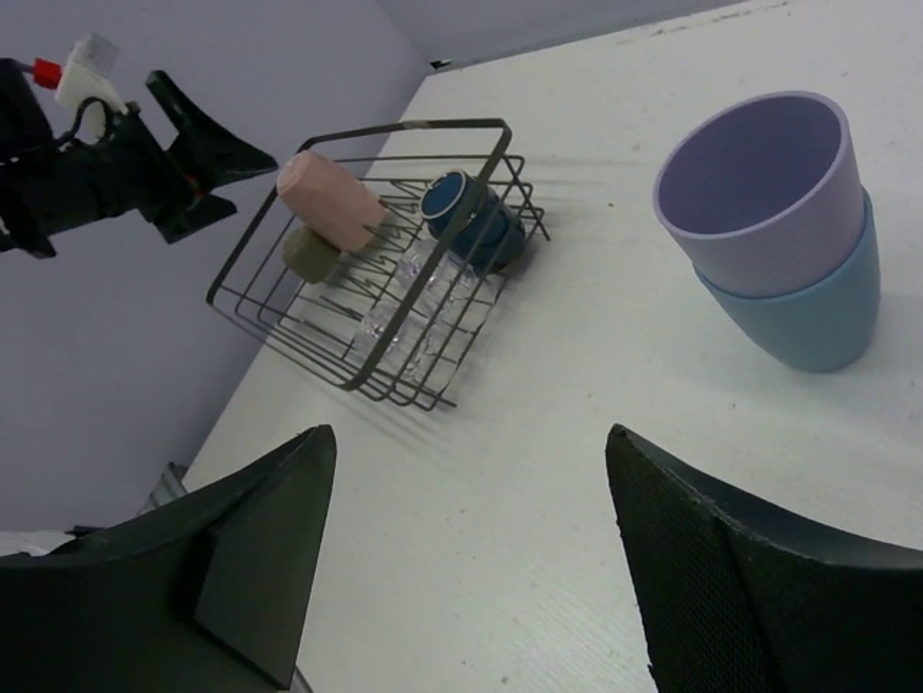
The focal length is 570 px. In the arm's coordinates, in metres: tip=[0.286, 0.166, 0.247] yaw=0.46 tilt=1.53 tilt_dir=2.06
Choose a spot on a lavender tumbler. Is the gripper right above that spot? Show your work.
Lavender tumbler: pixel (757, 194)
Where the gripper would land: (743, 594)
Gap right in the picture ≈ 0.084 m
Gap up in the picture ≈ 0.155 m
Picture right, in the arm's axes = (cos(yaw), sin(yaw)) = (cos(0.46), sin(0.46)) = (0.896, 0.444)
Picture up, in the arm's axes = (-sin(yaw), cos(yaw)) = (-0.444, 0.896)
Move = gap right × picture right + gap up × picture up = 0.084 × (0.896, 0.444) + 0.155 × (-0.444, 0.896) = (0.006, 0.176) m
Target = tip + move = (0.286, 0.166) + (0.006, 0.176) = (0.292, 0.342) m
Distance to move = √(0.006² + 0.176²) = 0.176 m
Lined up (within 0.02 m)? 0.176 ≥ 0.02, so no
